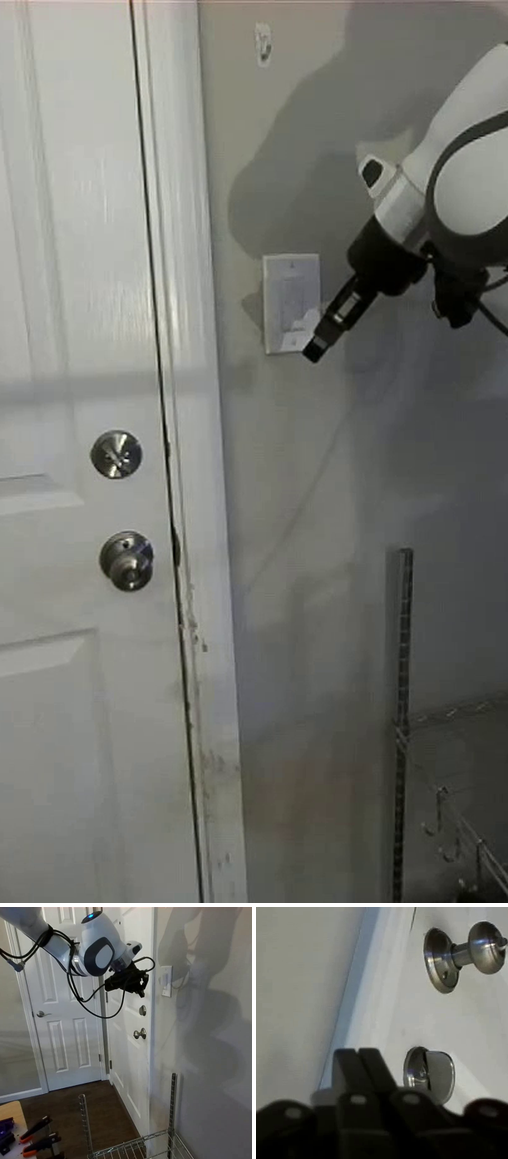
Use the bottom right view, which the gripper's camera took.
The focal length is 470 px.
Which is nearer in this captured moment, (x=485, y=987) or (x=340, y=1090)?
(x=340, y=1090)

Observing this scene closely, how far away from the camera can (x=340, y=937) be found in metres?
0.363

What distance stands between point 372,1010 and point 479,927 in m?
0.182

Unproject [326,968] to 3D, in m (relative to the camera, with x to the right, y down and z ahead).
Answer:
(-0.041, -0.047, 0.340)

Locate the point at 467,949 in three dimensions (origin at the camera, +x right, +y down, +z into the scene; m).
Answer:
(0.081, -0.083, 0.493)

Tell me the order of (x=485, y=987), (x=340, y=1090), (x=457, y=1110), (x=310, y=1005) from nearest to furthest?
(x=340, y=1090)
(x=310, y=1005)
(x=457, y=1110)
(x=485, y=987)

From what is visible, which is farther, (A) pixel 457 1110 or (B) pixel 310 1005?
(A) pixel 457 1110

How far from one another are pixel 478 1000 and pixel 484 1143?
50.5 centimetres

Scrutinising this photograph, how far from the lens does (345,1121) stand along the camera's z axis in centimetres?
11.7

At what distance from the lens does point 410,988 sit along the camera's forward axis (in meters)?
0.458

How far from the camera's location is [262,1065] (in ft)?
0.885

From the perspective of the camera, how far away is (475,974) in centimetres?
60.7

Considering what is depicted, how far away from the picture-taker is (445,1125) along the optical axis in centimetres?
12.2

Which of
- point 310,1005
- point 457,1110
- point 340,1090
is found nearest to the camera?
point 340,1090

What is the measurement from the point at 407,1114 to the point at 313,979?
0.215 meters

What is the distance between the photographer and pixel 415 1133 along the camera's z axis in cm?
11.5

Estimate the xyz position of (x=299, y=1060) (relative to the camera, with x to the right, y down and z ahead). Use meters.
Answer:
(-0.053, 0.018, 0.299)

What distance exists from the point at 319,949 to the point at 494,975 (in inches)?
14.82

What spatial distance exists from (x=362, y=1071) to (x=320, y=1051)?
0.564 feet

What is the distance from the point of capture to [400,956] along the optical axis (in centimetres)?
42.3

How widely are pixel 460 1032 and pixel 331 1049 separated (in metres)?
0.242

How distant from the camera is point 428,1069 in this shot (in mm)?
440

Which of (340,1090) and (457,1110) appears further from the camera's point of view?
(457,1110)
